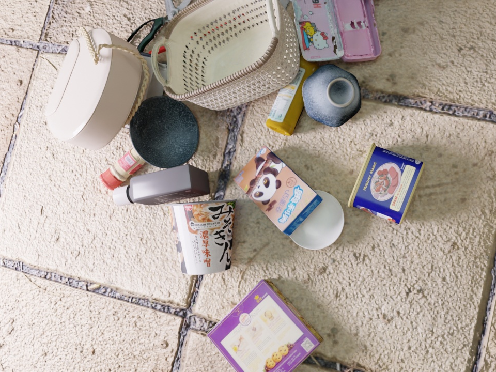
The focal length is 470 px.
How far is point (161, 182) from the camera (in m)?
0.862
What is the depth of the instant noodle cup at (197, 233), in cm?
83.7
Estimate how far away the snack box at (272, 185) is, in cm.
83.4
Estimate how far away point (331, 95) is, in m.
0.794
